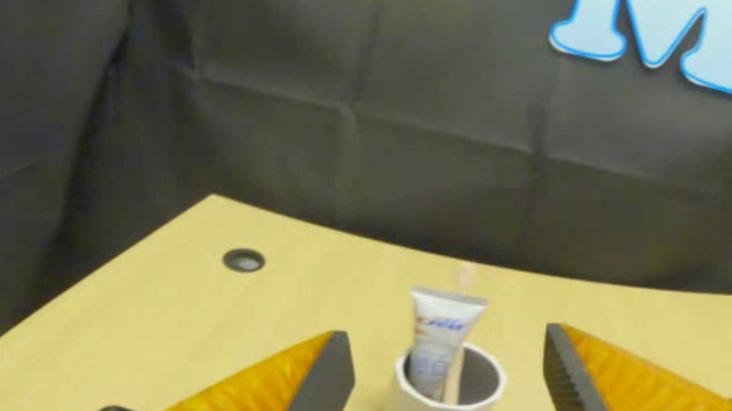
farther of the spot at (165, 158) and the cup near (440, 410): the spot at (165, 158)
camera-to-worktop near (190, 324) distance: 18.1 in
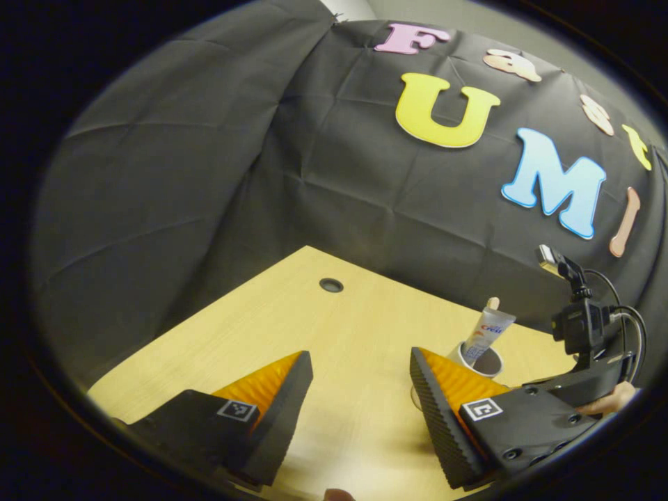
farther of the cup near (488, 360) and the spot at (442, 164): the spot at (442, 164)
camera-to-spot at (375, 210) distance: 28.8 in
